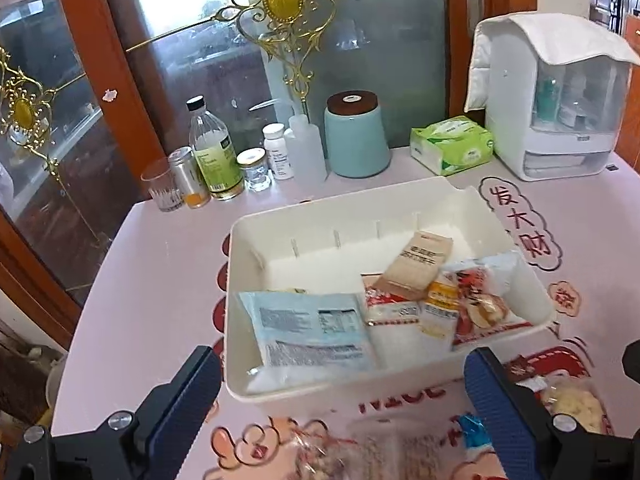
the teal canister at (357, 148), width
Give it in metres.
Approx. 0.099 m
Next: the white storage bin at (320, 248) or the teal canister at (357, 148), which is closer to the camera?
The white storage bin
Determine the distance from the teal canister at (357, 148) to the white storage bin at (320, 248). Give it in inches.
Approx. 7.7 in
